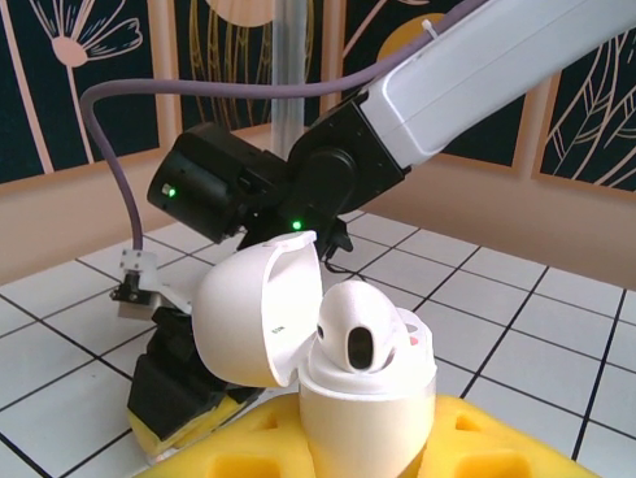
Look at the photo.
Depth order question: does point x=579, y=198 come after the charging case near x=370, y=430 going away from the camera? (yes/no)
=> Yes.
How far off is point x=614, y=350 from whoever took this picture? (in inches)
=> 20.6 in.
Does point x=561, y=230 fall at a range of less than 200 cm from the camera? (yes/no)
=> Yes.
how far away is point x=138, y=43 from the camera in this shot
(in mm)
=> 679 mm.
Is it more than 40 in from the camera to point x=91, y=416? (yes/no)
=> No.
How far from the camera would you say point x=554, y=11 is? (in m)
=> 0.265 m.
